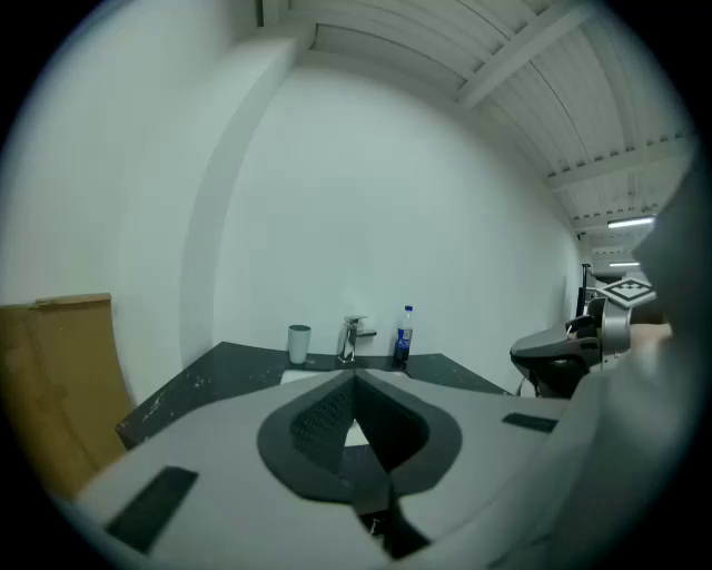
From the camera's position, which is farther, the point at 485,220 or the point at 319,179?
the point at 485,220

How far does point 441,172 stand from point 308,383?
42.47 inches

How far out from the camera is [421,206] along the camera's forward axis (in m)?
0.747

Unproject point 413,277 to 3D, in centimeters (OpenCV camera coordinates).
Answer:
(26.3, -4.2, 76.0)

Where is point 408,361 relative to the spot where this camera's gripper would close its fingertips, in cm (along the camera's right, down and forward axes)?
(23.0, 28.9, 60.6)

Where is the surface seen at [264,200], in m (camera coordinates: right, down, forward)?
(-0.380, -0.353, 0.594)

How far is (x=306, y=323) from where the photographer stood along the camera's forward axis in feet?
2.202

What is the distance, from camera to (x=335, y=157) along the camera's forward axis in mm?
642

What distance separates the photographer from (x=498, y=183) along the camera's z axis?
0.869m

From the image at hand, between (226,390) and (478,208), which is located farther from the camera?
(478,208)

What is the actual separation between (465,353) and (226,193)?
4.667 feet

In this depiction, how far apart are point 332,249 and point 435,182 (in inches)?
25.99

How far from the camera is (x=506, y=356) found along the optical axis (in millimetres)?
975

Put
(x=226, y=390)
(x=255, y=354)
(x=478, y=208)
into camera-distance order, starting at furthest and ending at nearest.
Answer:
1. (x=478, y=208)
2. (x=255, y=354)
3. (x=226, y=390)

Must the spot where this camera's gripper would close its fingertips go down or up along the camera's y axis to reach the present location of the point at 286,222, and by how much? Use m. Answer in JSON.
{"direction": "up", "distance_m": 0.315}

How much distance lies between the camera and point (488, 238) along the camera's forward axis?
2.812 ft

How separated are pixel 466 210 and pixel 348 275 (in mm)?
771

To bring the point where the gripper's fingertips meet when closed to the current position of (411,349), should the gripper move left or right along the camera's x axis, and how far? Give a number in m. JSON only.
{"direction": "right", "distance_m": 0.260}

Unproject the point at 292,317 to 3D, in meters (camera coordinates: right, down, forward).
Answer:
(-0.266, 0.128, 0.657)

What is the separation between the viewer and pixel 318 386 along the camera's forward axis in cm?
7.9

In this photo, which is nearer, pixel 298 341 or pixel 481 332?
pixel 298 341

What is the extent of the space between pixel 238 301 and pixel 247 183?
49.4 cm

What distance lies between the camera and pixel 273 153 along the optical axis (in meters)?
0.574

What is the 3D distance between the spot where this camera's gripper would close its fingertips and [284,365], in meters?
0.574

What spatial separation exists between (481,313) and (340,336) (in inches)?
32.87

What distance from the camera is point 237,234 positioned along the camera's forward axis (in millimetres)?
577

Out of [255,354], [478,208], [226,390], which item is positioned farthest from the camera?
[478,208]
